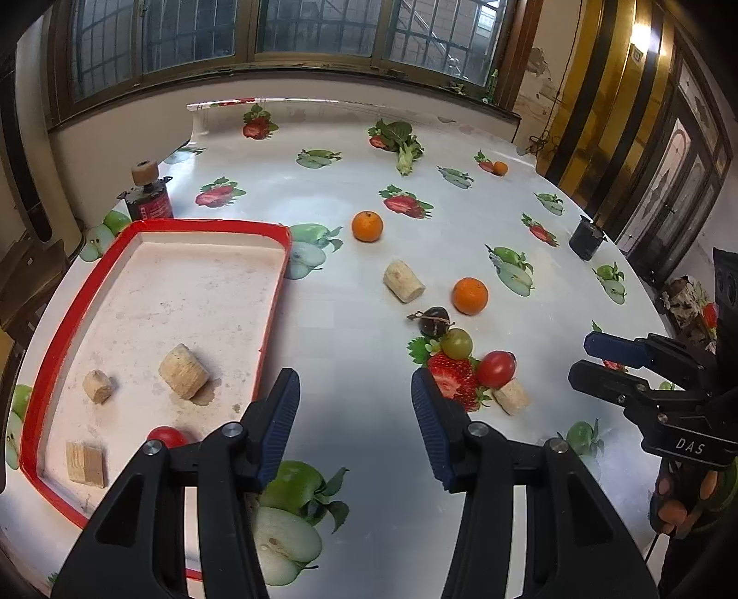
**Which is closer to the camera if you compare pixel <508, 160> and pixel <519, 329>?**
pixel <519, 329>

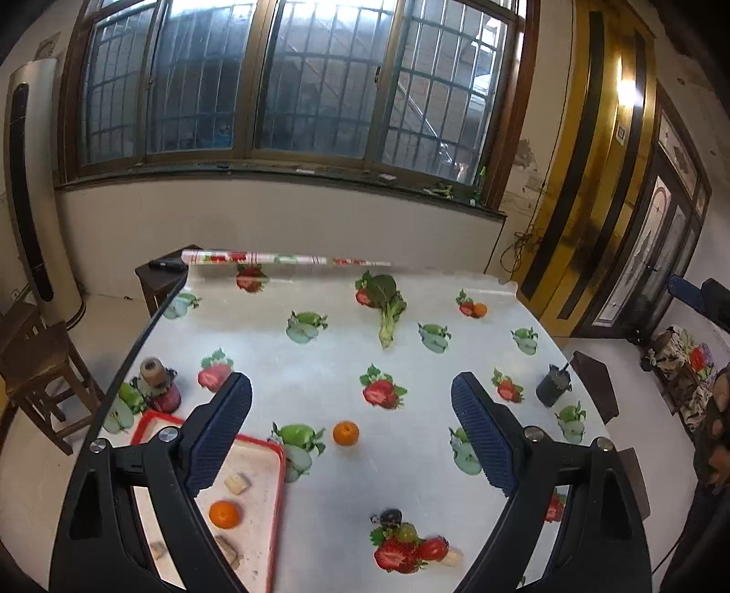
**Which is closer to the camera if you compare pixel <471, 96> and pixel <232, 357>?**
pixel <232, 357>

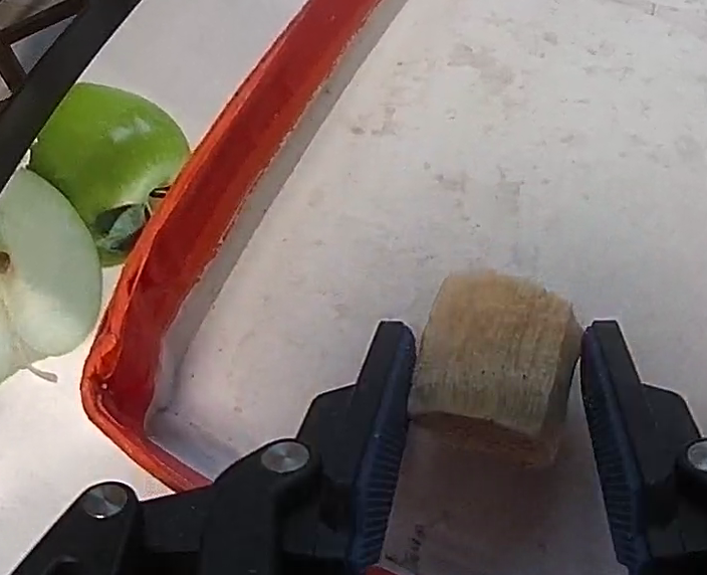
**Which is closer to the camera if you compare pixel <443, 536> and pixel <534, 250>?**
pixel <443, 536>

